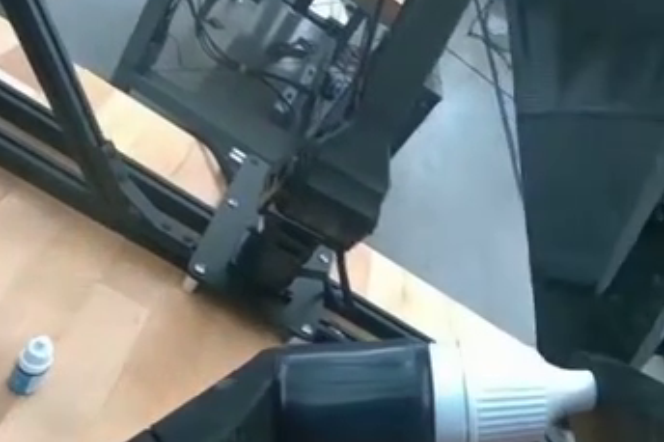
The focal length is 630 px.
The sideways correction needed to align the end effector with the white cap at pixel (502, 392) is 0.011 metres to the right.
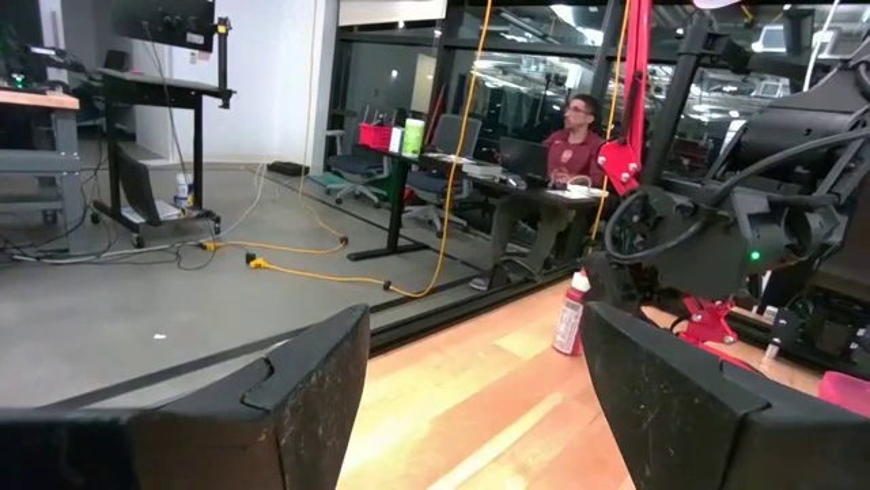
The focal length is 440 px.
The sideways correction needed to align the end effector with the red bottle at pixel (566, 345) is 0.137 metres to the right.
